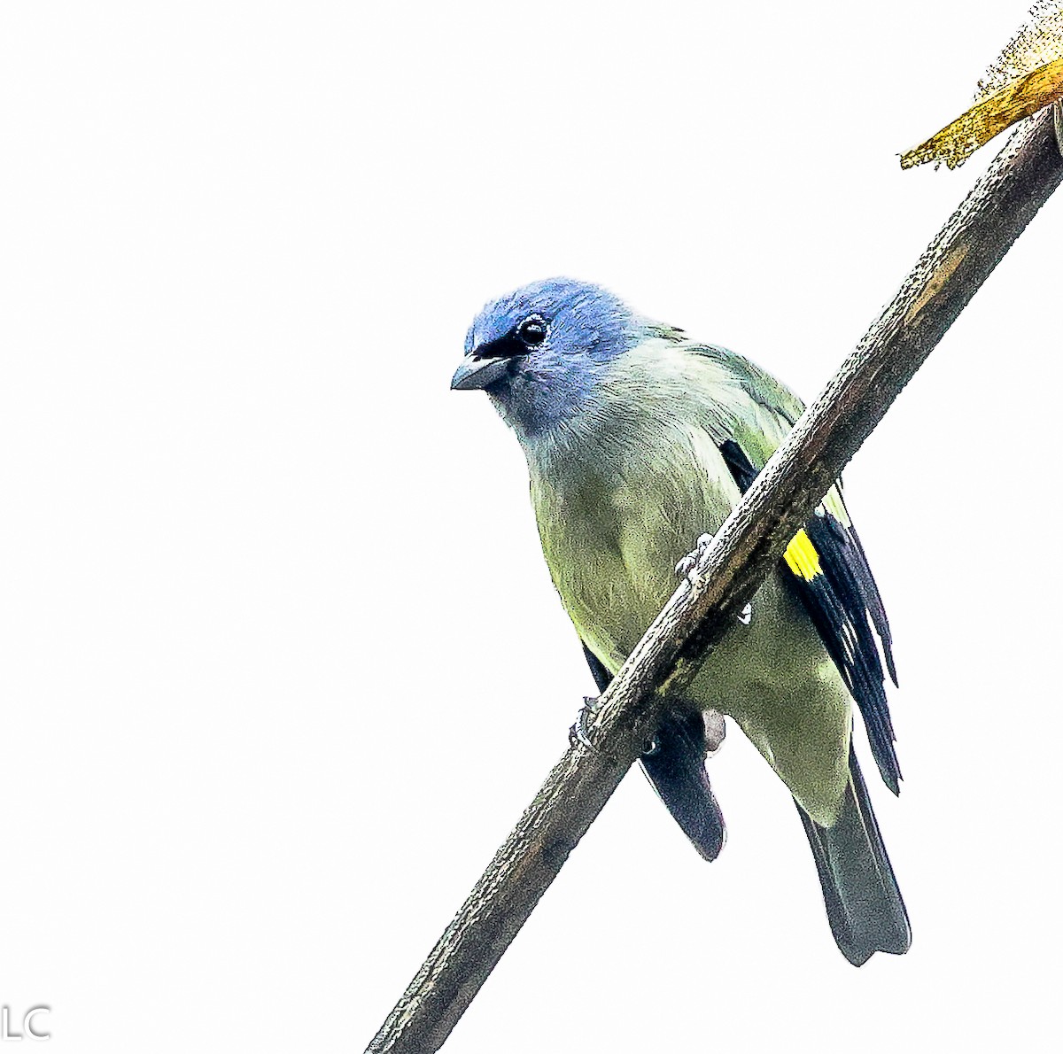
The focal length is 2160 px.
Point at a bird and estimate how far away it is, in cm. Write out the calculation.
Location: (642, 511)
Edge pixels: (536, 282), (908, 947)
Size in the image = √((908 - 536)² + (947 - 282)²) = 762 px
Physical size ≈ 11.8 cm
Distance = focal length × physical size / size in the image = 2160 × 11.8 / 762 = 33.4 cm
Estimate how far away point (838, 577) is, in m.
0.33
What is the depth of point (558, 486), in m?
0.33
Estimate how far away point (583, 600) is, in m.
0.34
